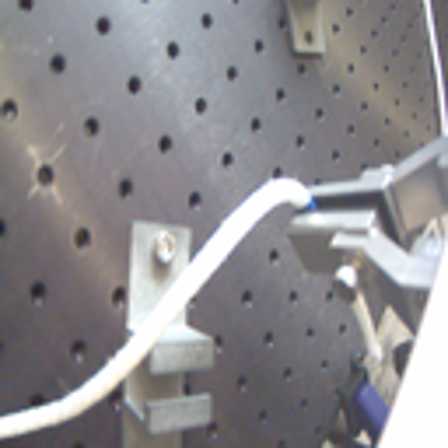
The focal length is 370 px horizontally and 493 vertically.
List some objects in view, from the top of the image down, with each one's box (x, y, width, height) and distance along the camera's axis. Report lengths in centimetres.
1. silver metal bracket: [287, 0, 39, 56]; 21.6 cm
2. silver metal bracket: [122, 224, 92, 224]; 13.1 cm
3. blue plastic part: [354, 382, 34, 59]; 23.3 cm

